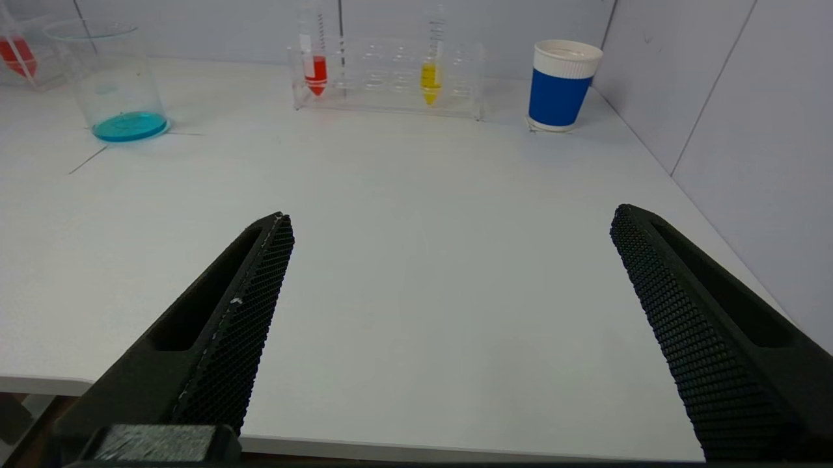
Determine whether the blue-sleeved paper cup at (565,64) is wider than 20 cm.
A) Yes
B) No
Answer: B
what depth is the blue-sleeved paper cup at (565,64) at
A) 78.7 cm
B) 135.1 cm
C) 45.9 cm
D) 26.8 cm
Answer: C
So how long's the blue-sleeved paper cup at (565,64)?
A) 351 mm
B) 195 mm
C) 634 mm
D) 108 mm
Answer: D
